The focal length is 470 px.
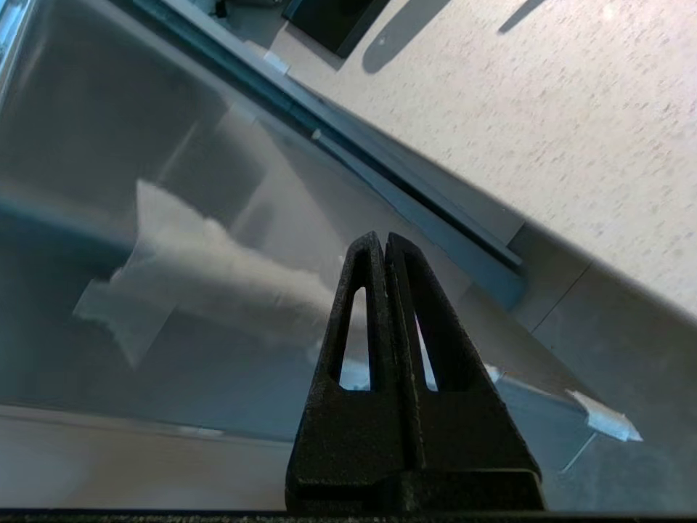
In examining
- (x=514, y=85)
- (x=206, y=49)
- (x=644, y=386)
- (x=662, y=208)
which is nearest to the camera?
(x=662, y=208)

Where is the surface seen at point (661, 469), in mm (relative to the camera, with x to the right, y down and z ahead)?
(620, 413, 937)

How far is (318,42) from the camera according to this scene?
692 mm

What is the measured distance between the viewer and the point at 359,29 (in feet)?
2.07

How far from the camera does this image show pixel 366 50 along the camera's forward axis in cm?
60.5

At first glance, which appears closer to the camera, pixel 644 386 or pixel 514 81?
pixel 514 81

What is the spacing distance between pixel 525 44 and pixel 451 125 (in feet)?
0.31

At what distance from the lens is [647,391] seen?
990mm

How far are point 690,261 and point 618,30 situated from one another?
206 mm

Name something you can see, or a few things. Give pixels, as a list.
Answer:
- shiny silver-blue panel [94, 219]

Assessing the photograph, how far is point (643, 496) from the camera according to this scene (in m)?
0.94

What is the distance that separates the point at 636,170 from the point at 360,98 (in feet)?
1.12

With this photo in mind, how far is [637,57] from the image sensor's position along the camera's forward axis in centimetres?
35.8

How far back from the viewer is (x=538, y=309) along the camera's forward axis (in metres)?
1.22

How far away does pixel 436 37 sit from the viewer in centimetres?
52.4

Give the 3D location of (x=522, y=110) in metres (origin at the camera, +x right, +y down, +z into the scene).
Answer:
(0.150, -0.131, 0.410)

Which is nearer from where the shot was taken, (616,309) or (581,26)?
(581,26)

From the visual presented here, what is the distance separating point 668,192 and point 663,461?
0.87 metres
